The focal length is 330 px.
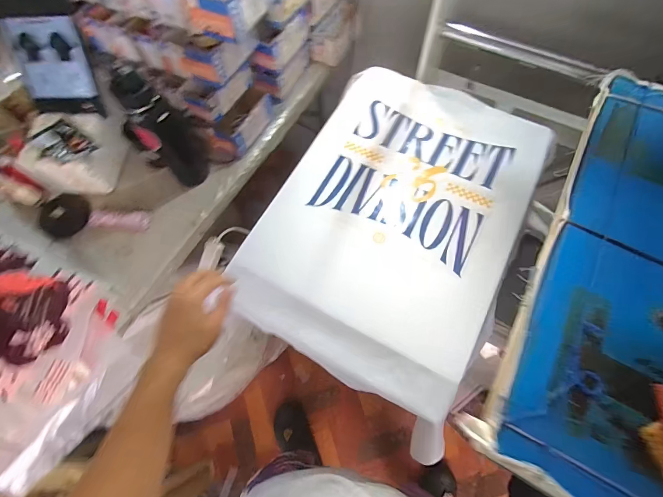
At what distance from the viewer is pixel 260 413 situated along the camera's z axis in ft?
4.29

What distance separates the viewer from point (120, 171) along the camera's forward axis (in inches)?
30.98

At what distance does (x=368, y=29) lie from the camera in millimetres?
901

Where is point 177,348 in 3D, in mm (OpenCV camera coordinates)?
(-180, 117, 381)

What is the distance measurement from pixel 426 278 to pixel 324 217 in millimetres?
202

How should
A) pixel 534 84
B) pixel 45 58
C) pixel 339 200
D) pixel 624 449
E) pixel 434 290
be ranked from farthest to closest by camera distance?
pixel 534 84
pixel 45 58
pixel 339 200
pixel 434 290
pixel 624 449

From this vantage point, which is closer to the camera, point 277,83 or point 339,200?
point 339,200

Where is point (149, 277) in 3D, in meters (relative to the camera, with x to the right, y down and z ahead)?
(-0.379, 0.060, 0.677)

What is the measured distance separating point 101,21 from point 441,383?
93.0 cm

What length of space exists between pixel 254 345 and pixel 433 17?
35.03 inches

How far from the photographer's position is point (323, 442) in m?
1.24

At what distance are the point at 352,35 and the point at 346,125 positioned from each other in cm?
42.9

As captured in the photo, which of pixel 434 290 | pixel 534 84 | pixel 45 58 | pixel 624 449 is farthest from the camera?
pixel 534 84

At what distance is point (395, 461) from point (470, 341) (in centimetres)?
101.2

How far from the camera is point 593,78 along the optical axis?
586mm

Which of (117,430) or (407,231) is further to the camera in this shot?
(407,231)

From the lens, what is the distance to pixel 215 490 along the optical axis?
118.8cm

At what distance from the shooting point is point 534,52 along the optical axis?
2.158 ft

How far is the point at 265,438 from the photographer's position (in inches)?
51.02

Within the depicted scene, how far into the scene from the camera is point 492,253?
0.53 meters

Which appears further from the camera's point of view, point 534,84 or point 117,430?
point 534,84

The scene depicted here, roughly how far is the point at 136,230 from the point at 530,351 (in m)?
0.77

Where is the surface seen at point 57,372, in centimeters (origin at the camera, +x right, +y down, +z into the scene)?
(-48.8, 22.1, 58.0)
